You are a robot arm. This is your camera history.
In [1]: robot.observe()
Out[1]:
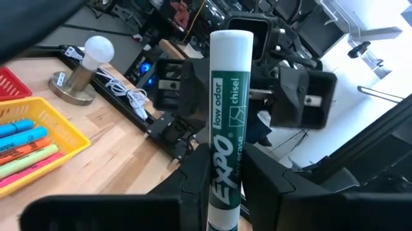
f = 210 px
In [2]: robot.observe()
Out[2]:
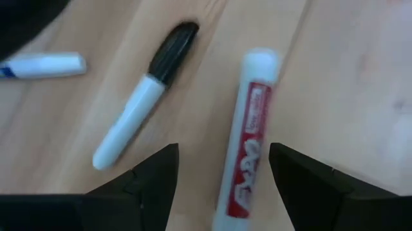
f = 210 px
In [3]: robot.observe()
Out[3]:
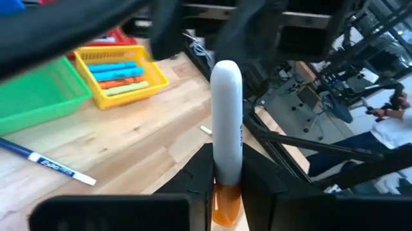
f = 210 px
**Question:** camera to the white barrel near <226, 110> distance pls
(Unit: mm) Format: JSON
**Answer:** {"value_mm": 71}

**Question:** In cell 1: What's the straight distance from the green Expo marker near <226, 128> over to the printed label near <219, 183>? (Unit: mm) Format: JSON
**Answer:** {"value_mm": 26}

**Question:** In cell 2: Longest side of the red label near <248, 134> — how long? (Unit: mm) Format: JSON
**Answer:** {"value_mm": 61}

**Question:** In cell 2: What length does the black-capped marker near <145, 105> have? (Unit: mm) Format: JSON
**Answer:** {"value_mm": 85}

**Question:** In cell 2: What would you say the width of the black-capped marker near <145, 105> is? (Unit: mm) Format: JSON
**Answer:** {"value_mm": 12}

